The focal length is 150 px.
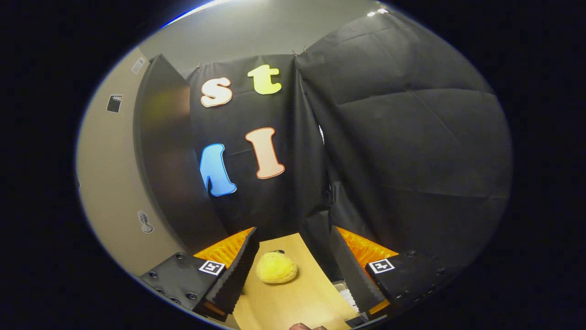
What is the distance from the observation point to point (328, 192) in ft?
2.684

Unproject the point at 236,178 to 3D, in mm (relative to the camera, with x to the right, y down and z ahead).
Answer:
(-312, 64, 748)

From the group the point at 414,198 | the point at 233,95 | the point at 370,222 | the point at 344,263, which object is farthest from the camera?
the point at 233,95

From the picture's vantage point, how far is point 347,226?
0.682 meters

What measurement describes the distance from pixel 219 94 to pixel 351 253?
941 millimetres

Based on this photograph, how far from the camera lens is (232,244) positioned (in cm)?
10.5

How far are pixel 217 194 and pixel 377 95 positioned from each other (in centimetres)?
88.8

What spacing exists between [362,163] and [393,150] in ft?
0.544

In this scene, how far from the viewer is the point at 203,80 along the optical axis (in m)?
0.607

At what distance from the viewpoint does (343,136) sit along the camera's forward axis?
625 millimetres

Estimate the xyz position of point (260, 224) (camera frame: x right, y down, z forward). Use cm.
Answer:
(-20.3, 38.5, 81.8)

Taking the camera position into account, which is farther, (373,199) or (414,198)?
(373,199)

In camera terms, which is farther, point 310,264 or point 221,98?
point 221,98

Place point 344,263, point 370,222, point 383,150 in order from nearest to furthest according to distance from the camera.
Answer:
point 344,263 → point 383,150 → point 370,222

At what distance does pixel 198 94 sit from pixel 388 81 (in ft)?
3.053

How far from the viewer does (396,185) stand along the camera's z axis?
0.427 metres

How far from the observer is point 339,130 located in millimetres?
638

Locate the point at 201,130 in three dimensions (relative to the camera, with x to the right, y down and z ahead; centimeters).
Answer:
(-50.1, -23.4, 65.1)

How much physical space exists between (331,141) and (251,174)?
46.6cm

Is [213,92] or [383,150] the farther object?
[213,92]

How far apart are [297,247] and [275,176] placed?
45.6 centimetres

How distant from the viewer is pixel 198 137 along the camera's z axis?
0.648 m

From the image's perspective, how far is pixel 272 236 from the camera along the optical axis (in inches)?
33.69
